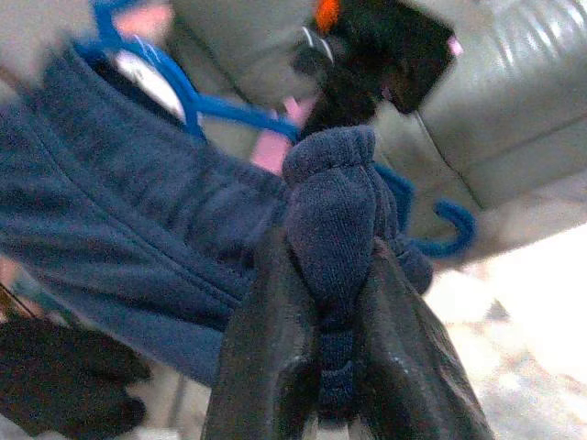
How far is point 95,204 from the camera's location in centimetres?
12.7

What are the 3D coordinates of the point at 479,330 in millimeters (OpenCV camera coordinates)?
(414, 250, 841)

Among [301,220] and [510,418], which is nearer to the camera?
[301,220]

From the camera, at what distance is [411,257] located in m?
0.114

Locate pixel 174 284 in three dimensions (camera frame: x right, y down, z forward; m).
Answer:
(-0.037, 0.020, 0.114)

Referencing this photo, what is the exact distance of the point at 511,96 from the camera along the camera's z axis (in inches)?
26.65

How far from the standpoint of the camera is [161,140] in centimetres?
13.9

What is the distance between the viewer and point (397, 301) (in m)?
0.066

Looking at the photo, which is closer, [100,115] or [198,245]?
[198,245]

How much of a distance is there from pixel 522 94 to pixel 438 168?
200mm

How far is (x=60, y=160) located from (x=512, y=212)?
1.034m

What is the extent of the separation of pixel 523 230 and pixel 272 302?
1010mm

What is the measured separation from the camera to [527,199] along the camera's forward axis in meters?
0.941

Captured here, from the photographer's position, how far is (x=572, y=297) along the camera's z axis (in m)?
0.765

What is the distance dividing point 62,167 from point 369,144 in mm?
113

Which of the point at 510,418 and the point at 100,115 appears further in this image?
the point at 510,418

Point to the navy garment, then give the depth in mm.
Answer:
[335, 238], 69 mm

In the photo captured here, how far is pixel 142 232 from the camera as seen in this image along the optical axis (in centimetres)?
12.1
